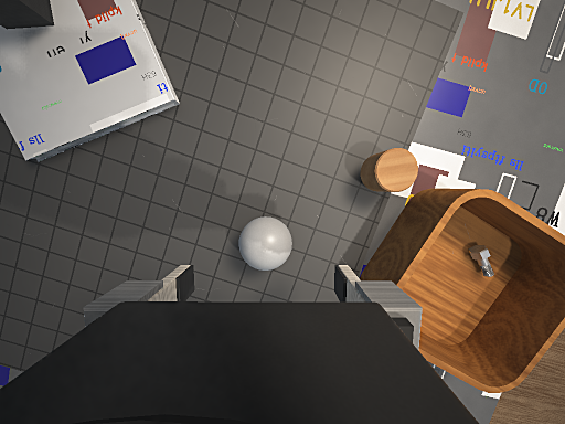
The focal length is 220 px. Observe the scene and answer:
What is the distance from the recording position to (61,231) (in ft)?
0.64

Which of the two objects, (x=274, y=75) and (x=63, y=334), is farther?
(x=63, y=334)

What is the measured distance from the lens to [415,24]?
0.596 feet

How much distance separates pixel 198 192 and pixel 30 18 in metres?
0.17

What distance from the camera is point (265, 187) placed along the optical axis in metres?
0.20

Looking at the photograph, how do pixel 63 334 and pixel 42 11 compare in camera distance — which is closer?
pixel 42 11

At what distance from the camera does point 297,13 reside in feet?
0.59

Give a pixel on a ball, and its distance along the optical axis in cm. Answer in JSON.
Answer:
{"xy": [265, 243], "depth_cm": 15.7}

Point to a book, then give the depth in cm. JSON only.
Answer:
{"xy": [80, 76], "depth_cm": 17.1}

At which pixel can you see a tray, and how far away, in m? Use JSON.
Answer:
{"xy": [468, 300], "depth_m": 0.209}

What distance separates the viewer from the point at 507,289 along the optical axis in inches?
8.08

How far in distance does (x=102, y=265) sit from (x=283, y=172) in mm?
184

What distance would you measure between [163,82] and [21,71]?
0.354 ft

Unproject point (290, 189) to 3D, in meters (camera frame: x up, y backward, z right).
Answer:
(0.020, -0.195, 0.007)

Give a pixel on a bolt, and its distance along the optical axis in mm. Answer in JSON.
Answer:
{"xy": [481, 257], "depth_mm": 191}

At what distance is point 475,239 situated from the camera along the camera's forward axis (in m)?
0.20

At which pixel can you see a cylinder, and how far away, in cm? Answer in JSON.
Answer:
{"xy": [390, 170], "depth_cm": 16.4}

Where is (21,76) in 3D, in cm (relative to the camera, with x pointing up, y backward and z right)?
(10.4, -17.0, -20.1)

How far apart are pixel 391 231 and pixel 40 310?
33.0 centimetres

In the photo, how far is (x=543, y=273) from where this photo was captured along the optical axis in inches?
7.38

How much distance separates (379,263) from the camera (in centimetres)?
19.0
